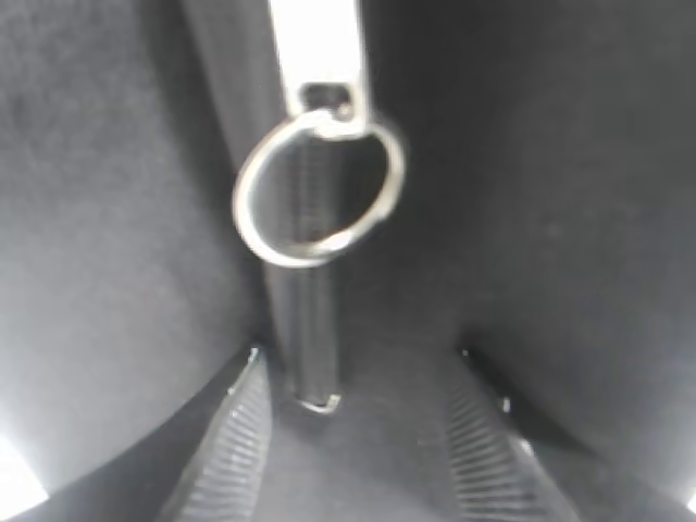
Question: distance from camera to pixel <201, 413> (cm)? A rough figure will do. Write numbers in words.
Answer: nine centimetres

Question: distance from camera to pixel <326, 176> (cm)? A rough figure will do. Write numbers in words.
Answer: nine centimetres

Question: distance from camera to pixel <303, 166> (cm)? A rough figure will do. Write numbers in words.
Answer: nine centimetres

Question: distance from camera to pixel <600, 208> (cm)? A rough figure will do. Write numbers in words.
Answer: nine centimetres

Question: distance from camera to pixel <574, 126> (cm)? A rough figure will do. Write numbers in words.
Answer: eight centimetres

